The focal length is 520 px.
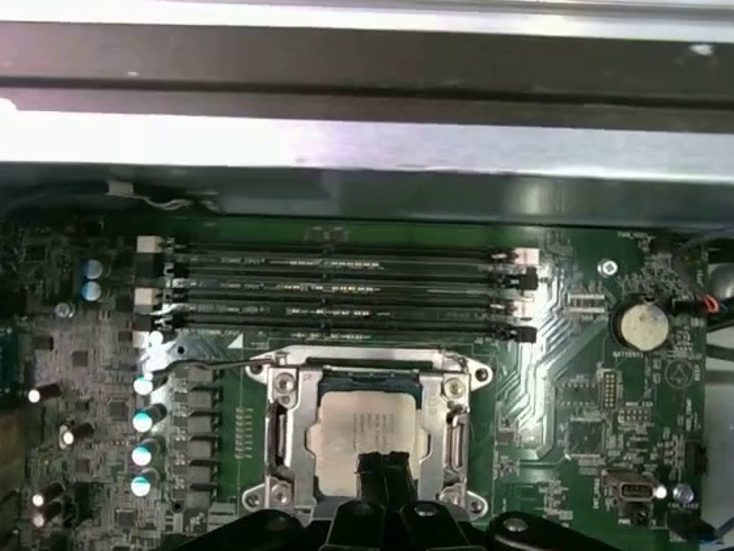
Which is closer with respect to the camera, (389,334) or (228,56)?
(228,56)

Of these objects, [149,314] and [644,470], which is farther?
[644,470]

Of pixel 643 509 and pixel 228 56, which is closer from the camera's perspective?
pixel 228 56

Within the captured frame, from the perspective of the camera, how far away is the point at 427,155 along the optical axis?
0.069m

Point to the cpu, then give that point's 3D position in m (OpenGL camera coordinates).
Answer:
[356,429], at (-0.004, -0.063, -0.211)

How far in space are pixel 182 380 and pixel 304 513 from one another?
75 millimetres

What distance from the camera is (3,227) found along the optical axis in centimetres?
21.5

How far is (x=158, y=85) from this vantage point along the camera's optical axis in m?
0.067

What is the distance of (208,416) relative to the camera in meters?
0.211

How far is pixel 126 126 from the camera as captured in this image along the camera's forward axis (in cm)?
6.8

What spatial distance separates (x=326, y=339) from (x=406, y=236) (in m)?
0.055

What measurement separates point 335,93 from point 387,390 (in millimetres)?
163

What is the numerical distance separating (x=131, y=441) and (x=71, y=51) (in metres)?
0.190

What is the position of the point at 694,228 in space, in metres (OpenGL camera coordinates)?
(0.132, 0.019, -0.211)

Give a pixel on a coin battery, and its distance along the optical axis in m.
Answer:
(641, 325), 0.218 m

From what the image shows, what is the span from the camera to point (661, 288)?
22.4 cm

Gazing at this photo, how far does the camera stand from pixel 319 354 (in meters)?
0.218

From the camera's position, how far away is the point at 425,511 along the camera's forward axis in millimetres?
114

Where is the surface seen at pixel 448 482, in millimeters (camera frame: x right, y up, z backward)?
(34, -86, -216)
